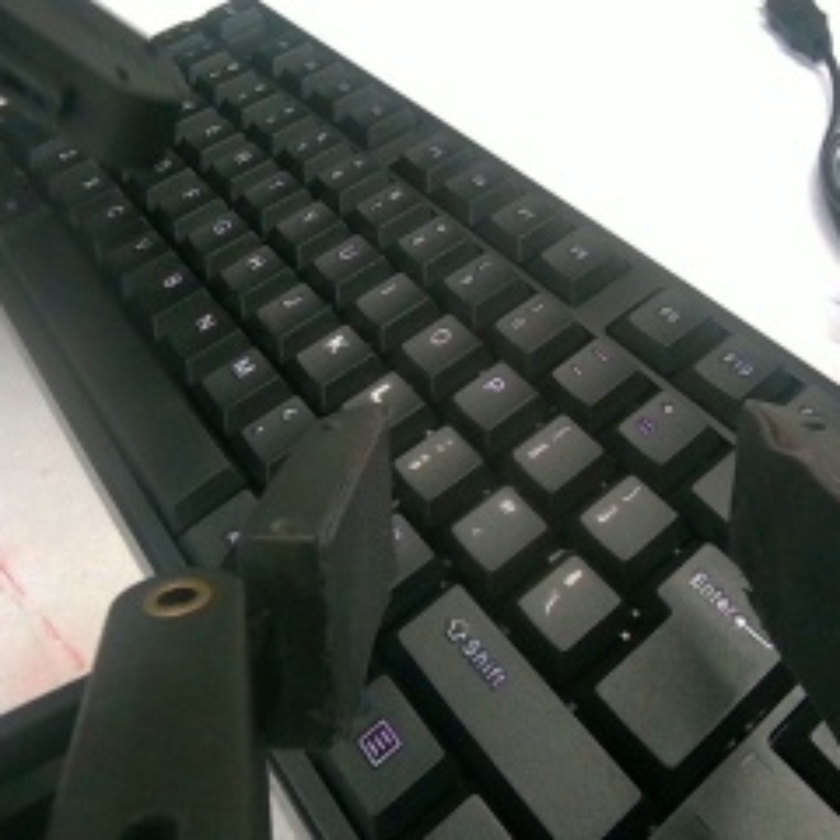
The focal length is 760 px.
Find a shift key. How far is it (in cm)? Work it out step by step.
Pixel: (565, 796)
Edge pixels: (474, 761), (551, 695)
Size in pixels = √((551 − 474)² + (761 − 695)²) = 101 px
True size ≈ 1.6 cm
Depth = focal length × true size / size in pixels = 760 × 1.6 / 101 = 12.0 cm
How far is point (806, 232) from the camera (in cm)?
21.1
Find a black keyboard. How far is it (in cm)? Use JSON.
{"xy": [302, 271], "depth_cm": 19.0}
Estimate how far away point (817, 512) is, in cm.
7.9
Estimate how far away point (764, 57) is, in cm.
26.7
